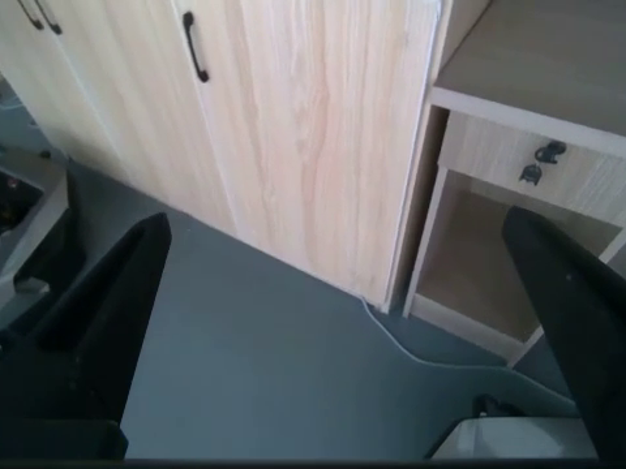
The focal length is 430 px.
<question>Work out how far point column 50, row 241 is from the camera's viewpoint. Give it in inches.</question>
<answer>I'd estimate 37 in.</answer>
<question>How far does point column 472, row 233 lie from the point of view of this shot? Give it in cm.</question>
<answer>Point column 472, row 233 sits about 99 cm away.</answer>
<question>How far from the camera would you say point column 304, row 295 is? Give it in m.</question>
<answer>I'd say 1.02 m.</answer>
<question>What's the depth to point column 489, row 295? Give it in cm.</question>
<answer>90 cm from the camera.</answer>
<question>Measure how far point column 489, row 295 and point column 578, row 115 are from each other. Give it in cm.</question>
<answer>I get 50 cm.</answer>
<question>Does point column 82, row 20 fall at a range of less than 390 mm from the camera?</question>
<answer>no</answer>
